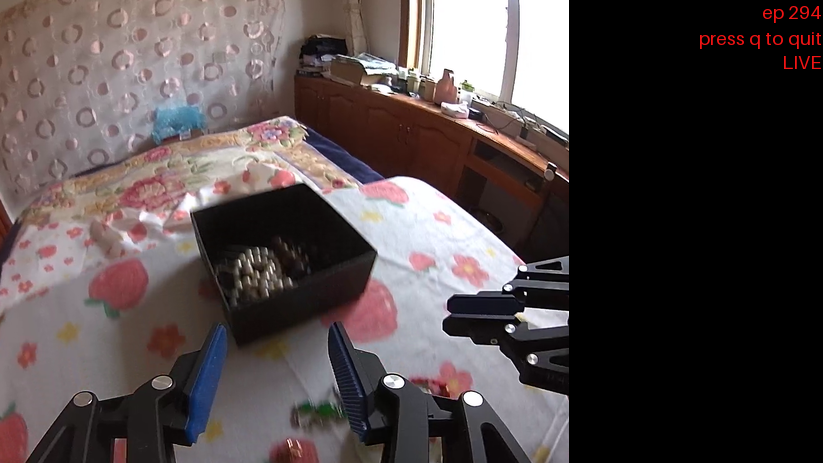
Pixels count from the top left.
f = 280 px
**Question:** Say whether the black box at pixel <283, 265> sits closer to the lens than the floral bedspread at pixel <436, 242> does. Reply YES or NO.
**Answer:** YES

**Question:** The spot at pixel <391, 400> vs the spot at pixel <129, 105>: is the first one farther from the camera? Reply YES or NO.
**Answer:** NO

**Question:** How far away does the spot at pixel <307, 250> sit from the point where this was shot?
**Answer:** 0.276 m

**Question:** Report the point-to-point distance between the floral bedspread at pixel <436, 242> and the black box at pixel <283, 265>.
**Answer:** 0.204 m

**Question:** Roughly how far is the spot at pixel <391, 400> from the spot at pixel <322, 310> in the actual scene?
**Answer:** 0.164 m

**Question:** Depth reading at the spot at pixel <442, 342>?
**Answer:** 0.207 m

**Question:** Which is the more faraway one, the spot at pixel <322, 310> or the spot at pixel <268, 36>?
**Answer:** the spot at pixel <268, 36>

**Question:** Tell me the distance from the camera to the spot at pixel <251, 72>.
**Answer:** 1.828 m

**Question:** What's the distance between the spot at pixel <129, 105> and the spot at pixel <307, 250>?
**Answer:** 1.906 m

